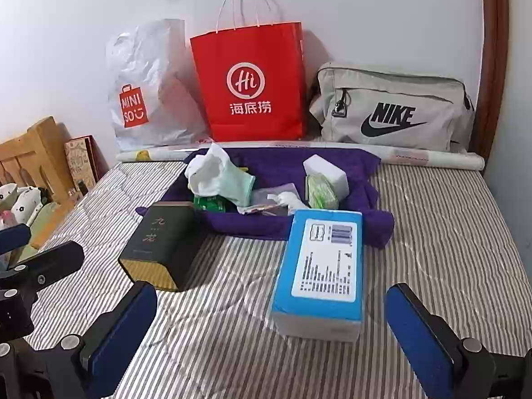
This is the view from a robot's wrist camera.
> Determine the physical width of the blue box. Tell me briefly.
roughly 88 mm
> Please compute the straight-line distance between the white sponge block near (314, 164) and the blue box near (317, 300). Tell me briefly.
About 257 mm apart.
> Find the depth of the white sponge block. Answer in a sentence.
It's roughly 456 mm from the lens.
